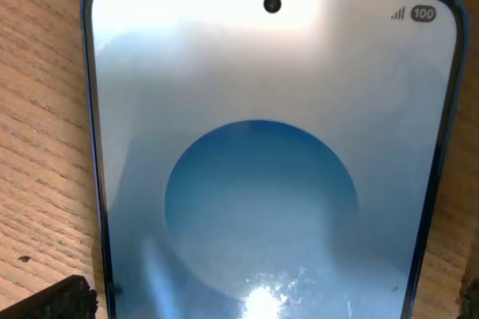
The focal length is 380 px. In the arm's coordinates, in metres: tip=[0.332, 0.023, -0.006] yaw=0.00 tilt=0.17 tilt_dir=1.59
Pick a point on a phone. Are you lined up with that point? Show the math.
Phone: pixel (272, 78)
Spot straight below the gripper: (278, 296)
Offset right in the picture ≈ -0.001 m
Offset up in the picture ≈ 0.055 m
Picture right, in the arm's axes = (cos(yaw), sin(yaw)) = (cos(0.00), sin(0.00)) = (1.000, 0.000)
Picture up, in the arm's axes = (-sin(yaw), cos(yaw)) = (0.000, 1.000)
Move = offset right × picture right + offset up × picture up = -0.001 × (1.000, 0.000) + 0.055 × (0.000, 1.000) = (-0.001, 0.055) m
Goal = tip + move = (0.332, 0.023) + (-0.001, 0.055) = (0.331, 0.078) m
Distance to move = √((-0.001)² + 0.055²) = 0.055 m
Lined up (within 0.02 m)? 0.055 ≥ 0.02, so no
